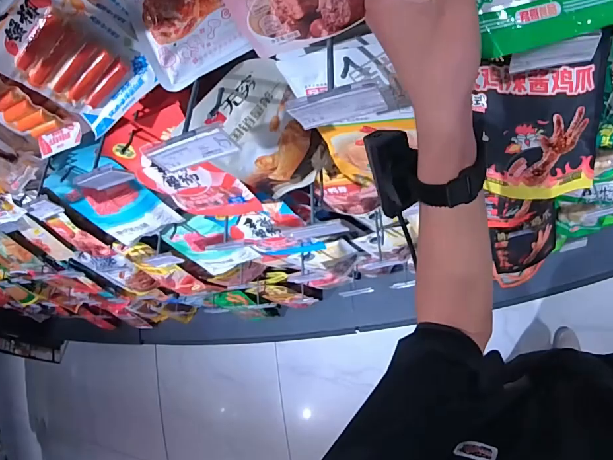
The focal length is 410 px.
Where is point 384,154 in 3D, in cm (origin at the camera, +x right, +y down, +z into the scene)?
(6.1, -5.9, 31.1)

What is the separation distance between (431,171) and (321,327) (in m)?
1.45

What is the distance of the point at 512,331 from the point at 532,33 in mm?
1495

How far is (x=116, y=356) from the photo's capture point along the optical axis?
93.33 inches

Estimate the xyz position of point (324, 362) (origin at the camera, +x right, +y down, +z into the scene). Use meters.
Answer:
(0.060, 0.599, 1.771)

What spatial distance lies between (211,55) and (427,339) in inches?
15.03

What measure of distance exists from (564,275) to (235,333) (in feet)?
4.87

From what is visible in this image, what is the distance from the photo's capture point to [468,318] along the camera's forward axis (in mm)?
352

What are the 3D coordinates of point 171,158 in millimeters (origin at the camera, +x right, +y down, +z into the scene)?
(-146, -70, 413)

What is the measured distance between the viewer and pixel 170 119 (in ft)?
1.70

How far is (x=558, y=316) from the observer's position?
137.2 centimetres

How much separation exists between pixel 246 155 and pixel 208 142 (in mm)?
177

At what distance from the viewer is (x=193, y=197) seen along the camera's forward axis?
0.68m

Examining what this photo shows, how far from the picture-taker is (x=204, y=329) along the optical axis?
1959mm

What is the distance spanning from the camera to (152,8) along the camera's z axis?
14.46 inches

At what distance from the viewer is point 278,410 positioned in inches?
70.48

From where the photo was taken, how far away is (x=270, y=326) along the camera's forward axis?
5.943 ft
